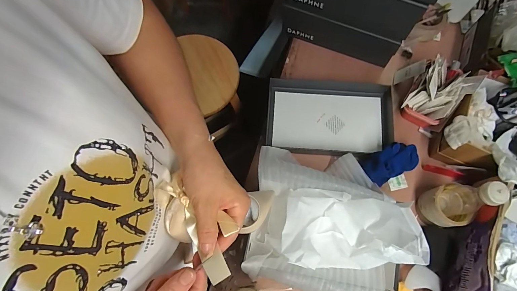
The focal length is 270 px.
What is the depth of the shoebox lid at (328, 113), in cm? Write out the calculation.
Edge pixels: (267, 114), (393, 122)
Real size ~ 32.1 cm
Size in the image = sqrt((393 - 267)**2 + (122 - 114)**2) = 126 px
Depth = focal length * real size / size in the image = 270 * 32.1 / 126 = 68.8 cm
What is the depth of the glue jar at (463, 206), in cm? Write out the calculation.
Edge pixels: (415, 208), (509, 200)
Real size ~ 18.9 cm
Size in the image = sqrt((509 - 415)**2 + (208 - 200)**2) = 94 px
Depth = focal length * real size / size in the image = 270 * 18.9 / 94 = 54.3 cm
